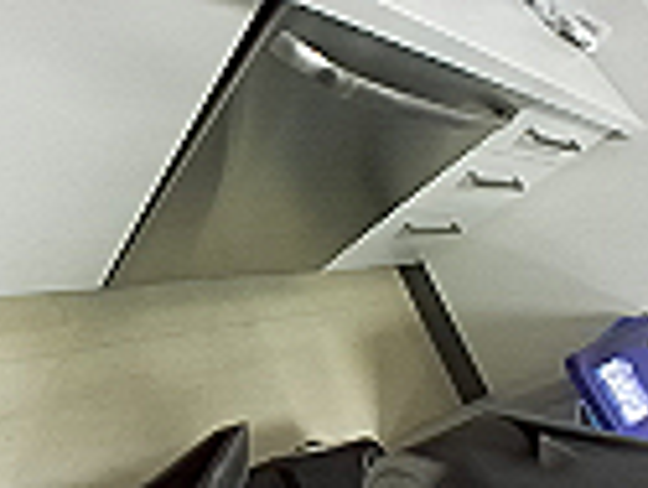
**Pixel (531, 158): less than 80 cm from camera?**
no

